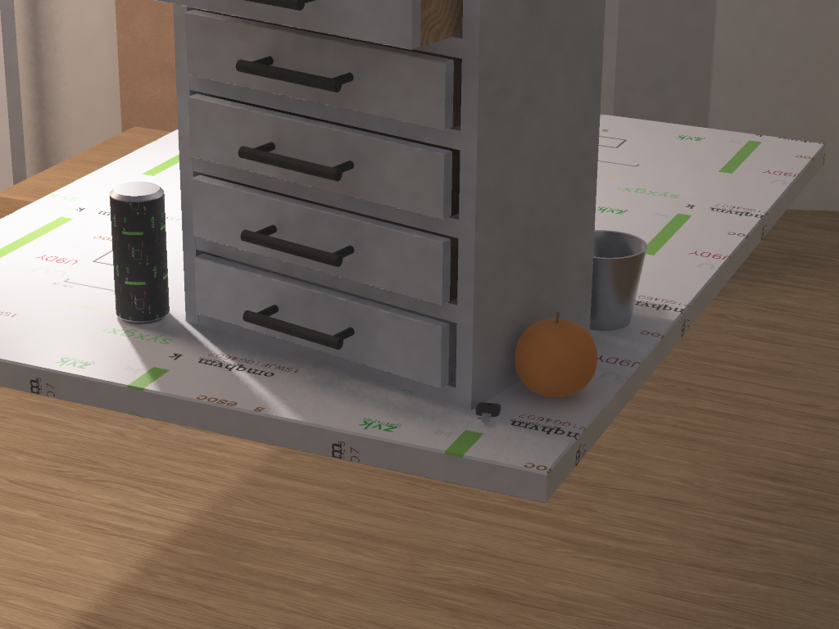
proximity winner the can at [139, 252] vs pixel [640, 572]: the can at [139, 252]
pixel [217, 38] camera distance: 6 feet
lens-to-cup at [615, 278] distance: 6 feet
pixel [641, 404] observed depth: 11 feet
